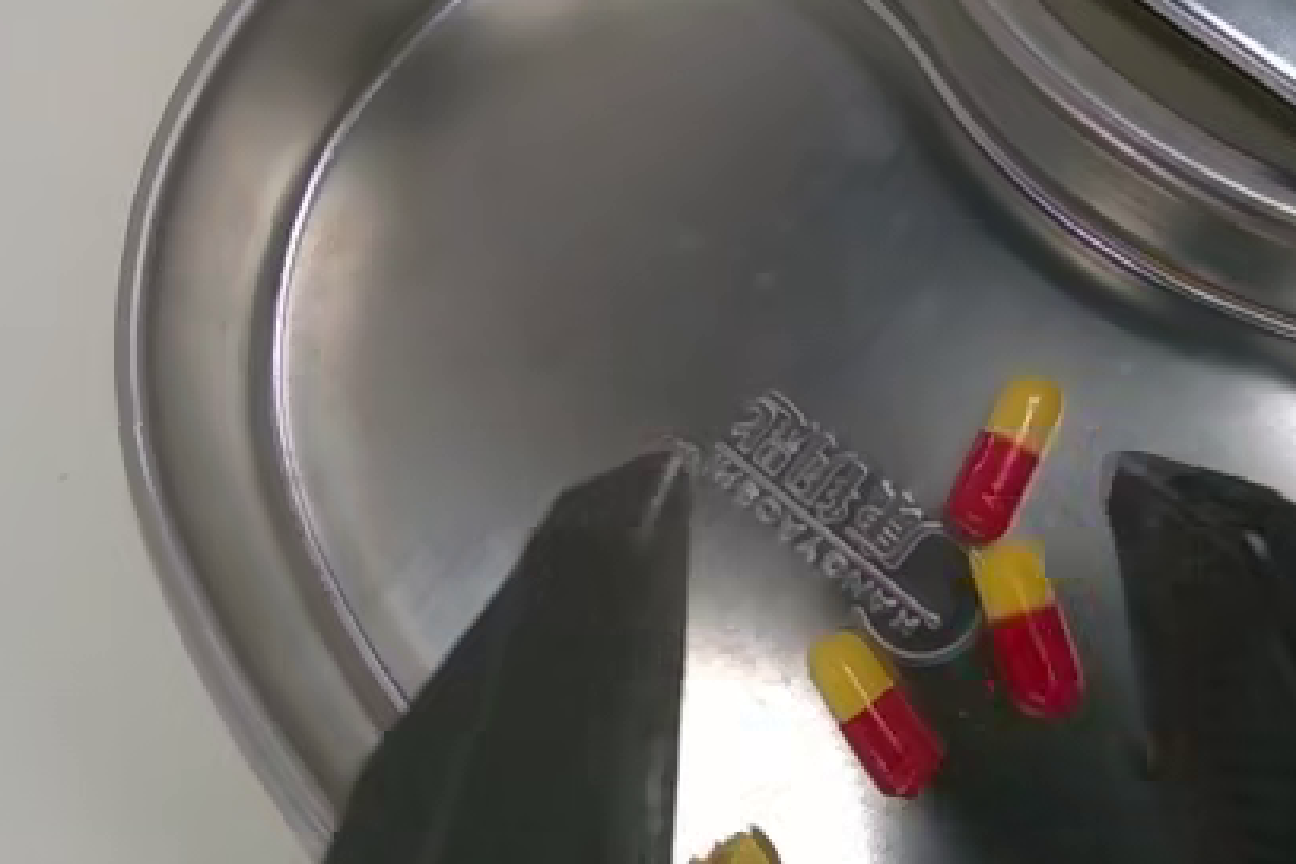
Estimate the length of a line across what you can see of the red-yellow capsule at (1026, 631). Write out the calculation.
Physical span ≈ 1.9 cm
Edges: (997, 544), (1054, 715)
Span in pixels = √((1054 - 997)² + (715 - 544)²) = 180 px
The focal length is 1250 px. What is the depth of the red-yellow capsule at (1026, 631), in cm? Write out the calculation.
Distance from the camera = focal length · physical span / span in pixels = 1250 · 1.9 / 180 = 13.2 cm
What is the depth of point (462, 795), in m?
0.063
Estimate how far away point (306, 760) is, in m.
0.133
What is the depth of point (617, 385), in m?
0.152
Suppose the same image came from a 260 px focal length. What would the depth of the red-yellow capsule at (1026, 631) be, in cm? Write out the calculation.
Distance from the camera = focal length · physical span / span in pixels = 260 · 1.9 / 180 = 2.7 cm
